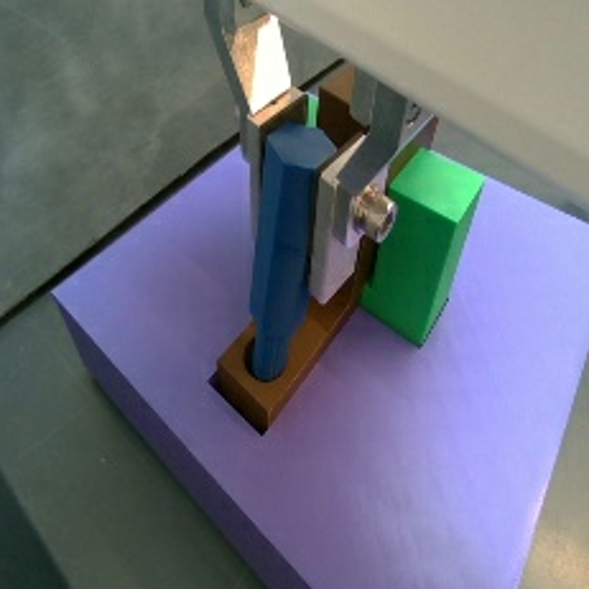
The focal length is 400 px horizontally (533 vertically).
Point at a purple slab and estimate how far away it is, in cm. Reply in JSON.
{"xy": [396, 501], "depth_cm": 15.3}
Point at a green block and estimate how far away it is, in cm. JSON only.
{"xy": [437, 195], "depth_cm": 16.1}
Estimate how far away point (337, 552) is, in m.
0.144
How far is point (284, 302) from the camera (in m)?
0.146
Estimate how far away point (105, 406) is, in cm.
24.0
